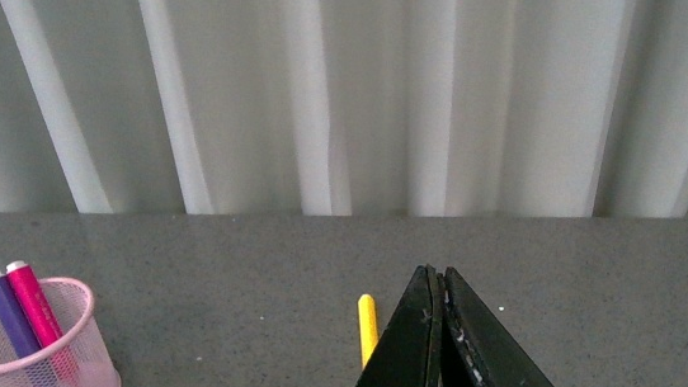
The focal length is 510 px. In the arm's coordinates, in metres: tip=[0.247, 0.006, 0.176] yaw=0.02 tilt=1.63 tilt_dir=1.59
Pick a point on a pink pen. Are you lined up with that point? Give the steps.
Pink pen: pixel (22, 279)
Spot straight below the gripper: below the picture
Gap right in the picture ≈ -0.281 m
Gap up in the picture ≈ 0.215 m
Picture right, in the arm's axes = (cos(yaw), sin(yaw)) = (cos(0.02), sin(0.02)) = (1.000, 0.020)
Picture up, in the arm's axes = (-sin(yaw), cos(yaw)) = (-0.020, 1.000)
Move = gap right × picture right + gap up × picture up = -0.281 × (1.000, 0.020) + 0.215 × (-0.020, 1.000) = (-0.285, 0.209) m
Goal = tip + move = (0.247, 0.006) + (-0.285, 0.209) = (-0.038, 0.215) m
Distance to move = √((-0.285)² + 0.209²) = 0.353 m
Lined up (within 0.02 m)? 0.353 ≥ 0.02, so no
